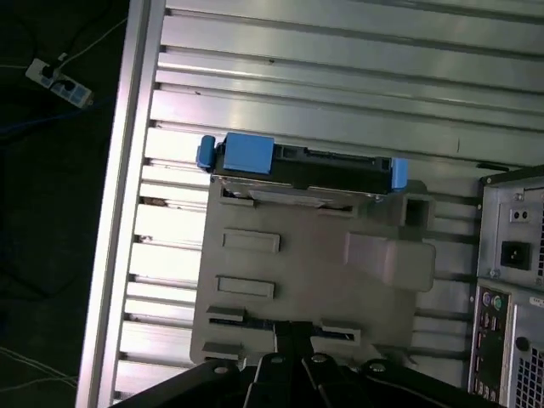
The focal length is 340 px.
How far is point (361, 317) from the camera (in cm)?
33.2
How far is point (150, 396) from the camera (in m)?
0.091
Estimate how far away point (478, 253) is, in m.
0.343
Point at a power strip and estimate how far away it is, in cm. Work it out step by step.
Pixel: (80, 97)
Edge pixels: (29, 65), (91, 103)
Size in pixels = sqrt((91 - 29)^2 + (103 - 65)^2) = 73 px
True size: about 23.7 cm
Distance from the camera = focal length * true size / size in pixels = 340 * 23.7 / 73 = 110.4 cm
